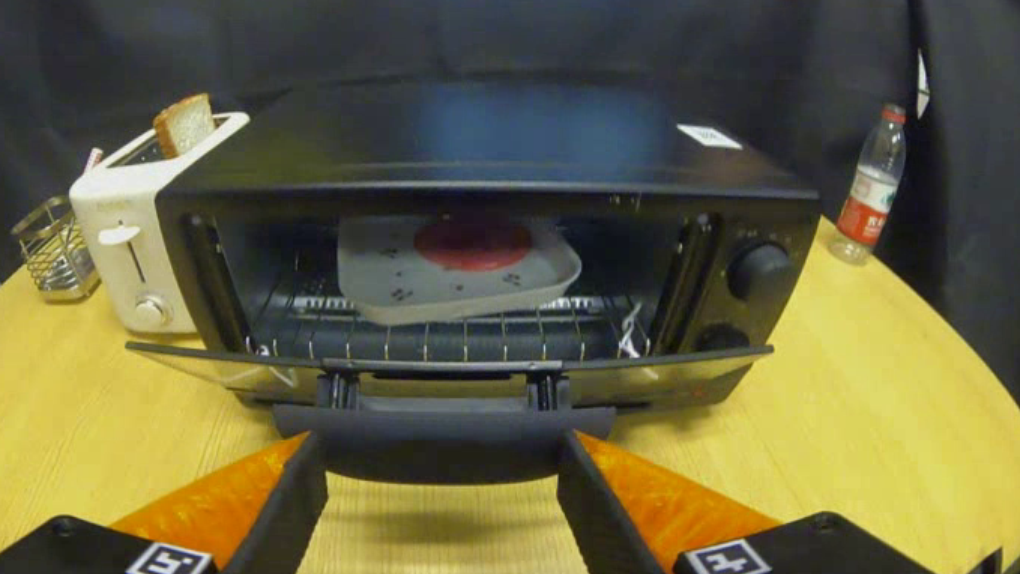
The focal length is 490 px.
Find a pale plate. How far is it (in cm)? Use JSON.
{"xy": [392, 289], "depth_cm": 29.2}
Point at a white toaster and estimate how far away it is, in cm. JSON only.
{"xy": [137, 221], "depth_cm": 27.0}
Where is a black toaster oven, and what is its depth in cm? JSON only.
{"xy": [497, 191], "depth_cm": 18.7}
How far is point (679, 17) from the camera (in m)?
0.57
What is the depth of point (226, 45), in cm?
55.8
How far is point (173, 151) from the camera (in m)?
0.32
